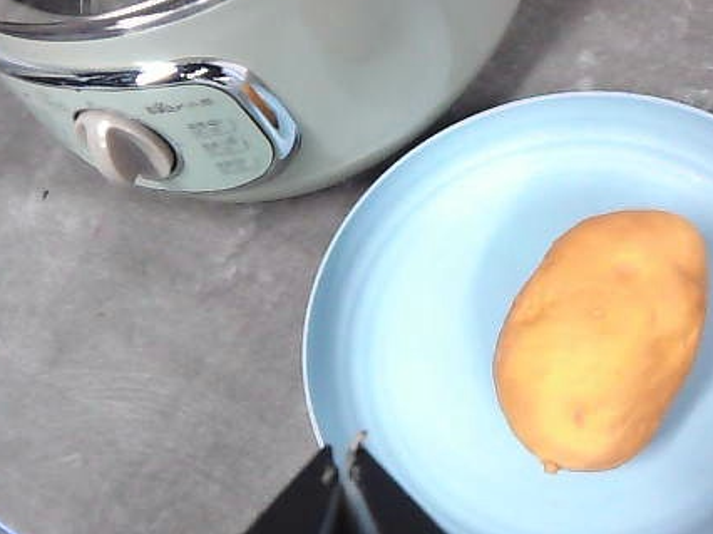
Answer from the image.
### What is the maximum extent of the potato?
9.2 cm.

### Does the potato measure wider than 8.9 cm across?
No.

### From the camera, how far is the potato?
23.7 cm.

